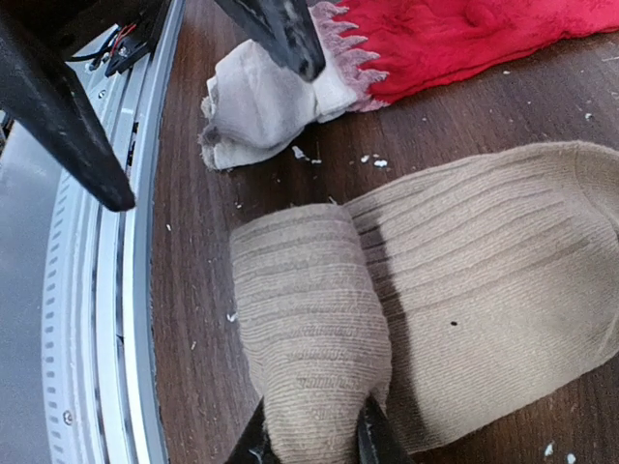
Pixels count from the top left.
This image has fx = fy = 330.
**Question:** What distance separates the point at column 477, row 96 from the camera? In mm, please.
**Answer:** 116

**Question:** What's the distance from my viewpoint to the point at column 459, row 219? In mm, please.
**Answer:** 99

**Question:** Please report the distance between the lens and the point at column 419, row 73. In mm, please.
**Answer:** 122

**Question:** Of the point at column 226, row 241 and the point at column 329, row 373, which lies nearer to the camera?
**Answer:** point at column 329, row 373

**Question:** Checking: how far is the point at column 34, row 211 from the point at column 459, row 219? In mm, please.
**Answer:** 369

